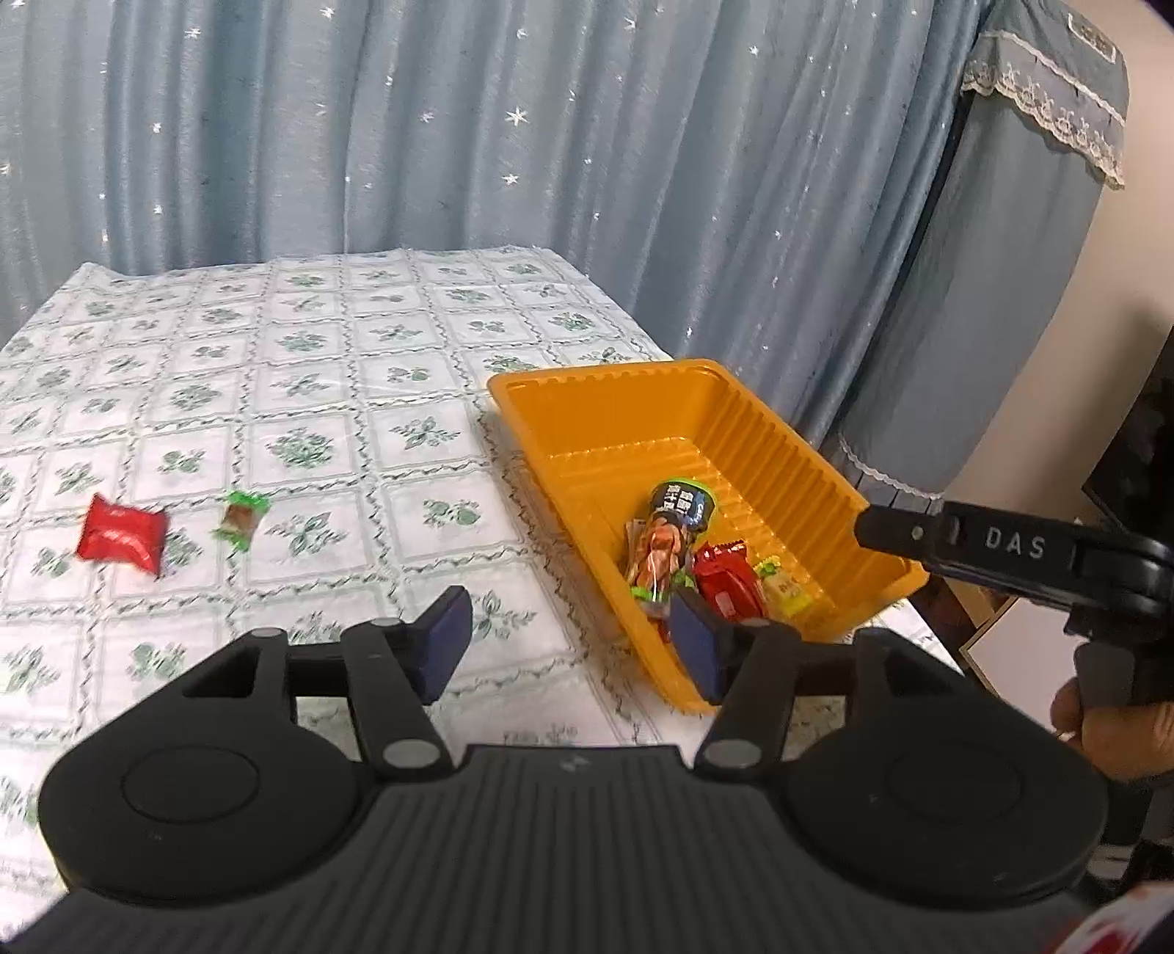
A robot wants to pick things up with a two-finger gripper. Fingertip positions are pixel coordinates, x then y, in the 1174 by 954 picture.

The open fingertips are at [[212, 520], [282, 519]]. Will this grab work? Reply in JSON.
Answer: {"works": true}

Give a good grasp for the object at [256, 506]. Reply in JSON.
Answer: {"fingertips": [[219, 511], [268, 528]]}

